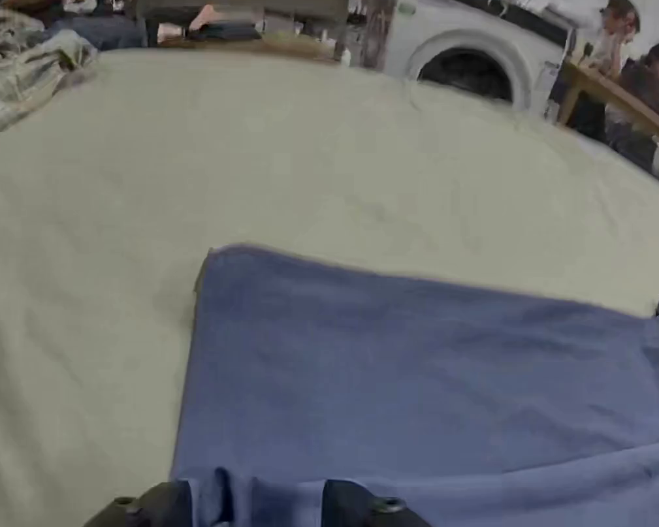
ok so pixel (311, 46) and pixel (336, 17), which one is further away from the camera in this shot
pixel (311, 46)
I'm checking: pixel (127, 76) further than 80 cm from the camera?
no
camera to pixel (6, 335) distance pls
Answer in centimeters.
15.7 cm
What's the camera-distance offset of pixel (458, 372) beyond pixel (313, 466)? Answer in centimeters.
5.8 cm
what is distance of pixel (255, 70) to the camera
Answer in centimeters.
58.8 cm
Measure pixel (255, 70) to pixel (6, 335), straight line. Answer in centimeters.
57.6 cm
